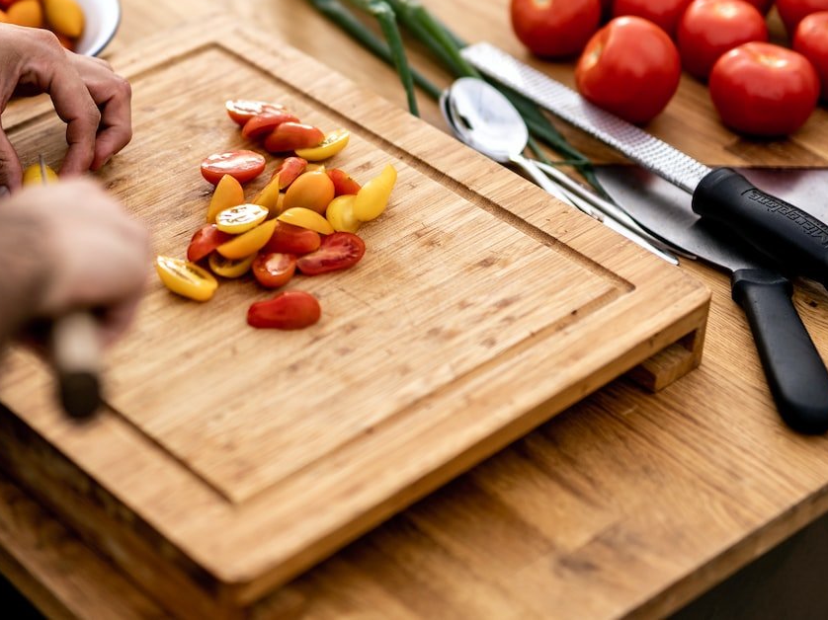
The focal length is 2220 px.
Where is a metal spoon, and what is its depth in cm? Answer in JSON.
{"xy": [508, 147], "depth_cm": 123.3}
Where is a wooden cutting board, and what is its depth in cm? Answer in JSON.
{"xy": [330, 389], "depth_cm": 103.0}
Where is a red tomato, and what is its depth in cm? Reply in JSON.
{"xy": [765, 89], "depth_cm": 125.3}
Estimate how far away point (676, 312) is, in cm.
107.1
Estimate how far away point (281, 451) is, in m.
0.999
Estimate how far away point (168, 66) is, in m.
1.265
